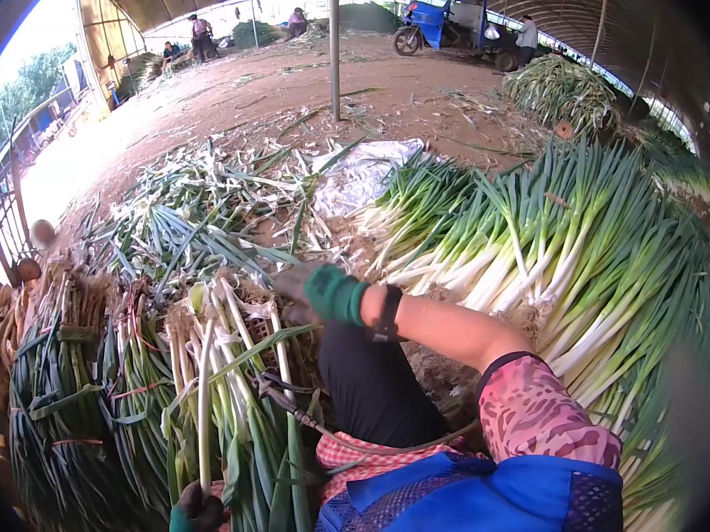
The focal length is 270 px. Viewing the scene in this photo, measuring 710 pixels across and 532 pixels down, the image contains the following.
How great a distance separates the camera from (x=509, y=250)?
2.345 ft

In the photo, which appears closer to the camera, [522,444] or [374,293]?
[522,444]

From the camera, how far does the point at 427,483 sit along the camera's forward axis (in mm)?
226

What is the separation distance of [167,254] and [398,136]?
4.963 ft

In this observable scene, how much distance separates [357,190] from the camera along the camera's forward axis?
4.356ft

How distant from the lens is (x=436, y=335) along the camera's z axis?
0.35m

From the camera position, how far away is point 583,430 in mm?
117

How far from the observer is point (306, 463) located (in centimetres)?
43.9

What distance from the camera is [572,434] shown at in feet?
0.39

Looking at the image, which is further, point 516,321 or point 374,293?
point 516,321

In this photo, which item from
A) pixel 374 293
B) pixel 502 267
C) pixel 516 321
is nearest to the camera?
pixel 374 293

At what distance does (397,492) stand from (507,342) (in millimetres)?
229

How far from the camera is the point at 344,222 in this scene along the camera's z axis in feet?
3.87

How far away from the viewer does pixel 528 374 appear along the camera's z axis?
0.23 m

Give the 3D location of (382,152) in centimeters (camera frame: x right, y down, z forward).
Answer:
(16.1, -68.1, 152.7)

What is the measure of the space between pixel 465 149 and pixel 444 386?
4.935ft

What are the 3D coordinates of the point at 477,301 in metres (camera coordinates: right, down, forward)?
(0.320, 0.093, 0.660)

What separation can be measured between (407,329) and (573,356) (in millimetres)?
499

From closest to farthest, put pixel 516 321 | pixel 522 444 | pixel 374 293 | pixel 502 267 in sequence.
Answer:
1. pixel 522 444
2. pixel 374 293
3. pixel 516 321
4. pixel 502 267

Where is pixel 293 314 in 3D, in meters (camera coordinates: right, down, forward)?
(-0.101, 0.079, 0.433)

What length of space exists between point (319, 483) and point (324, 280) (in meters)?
0.39

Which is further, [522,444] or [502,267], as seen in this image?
[502,267]

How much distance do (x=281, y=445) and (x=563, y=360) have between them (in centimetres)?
68.2
